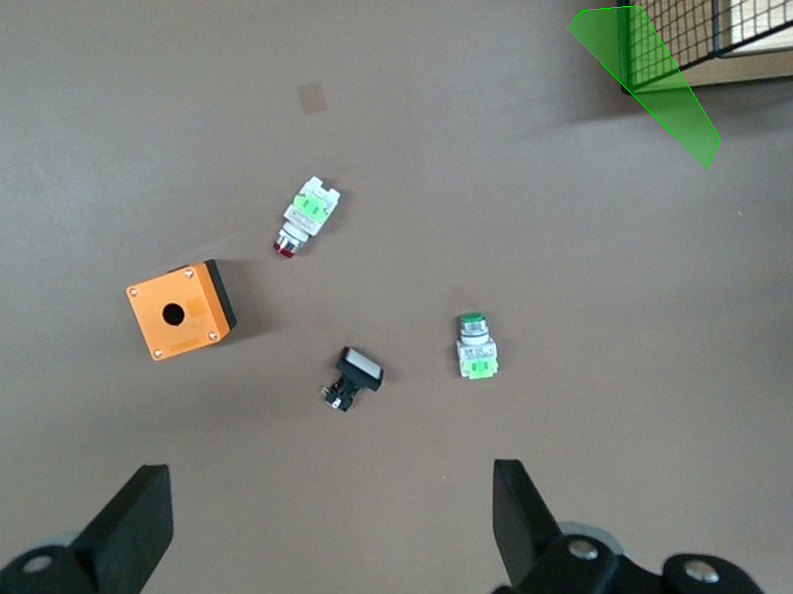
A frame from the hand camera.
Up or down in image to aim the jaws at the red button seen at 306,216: up
